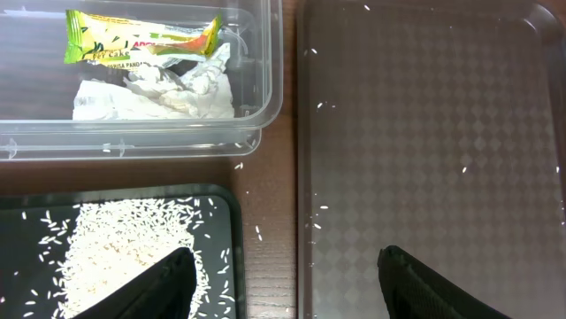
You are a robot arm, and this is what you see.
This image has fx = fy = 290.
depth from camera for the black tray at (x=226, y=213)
That's 25.3 centimeters.
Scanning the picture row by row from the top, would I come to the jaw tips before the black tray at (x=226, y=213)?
No.
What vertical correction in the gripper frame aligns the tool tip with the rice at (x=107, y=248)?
Move the gripper 9.6 centimeters down.
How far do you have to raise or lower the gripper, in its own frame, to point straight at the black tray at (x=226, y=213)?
Move the gripper 8.1 centimeters down.
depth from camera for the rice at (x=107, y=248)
That's 23.3 centimeters.
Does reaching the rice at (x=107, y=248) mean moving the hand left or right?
Hmm, left.
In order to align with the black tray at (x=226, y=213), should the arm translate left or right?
Left!
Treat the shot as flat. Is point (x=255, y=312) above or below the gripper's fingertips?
In the shot, point (x=255, y=312) is below the gripper's fingertips.
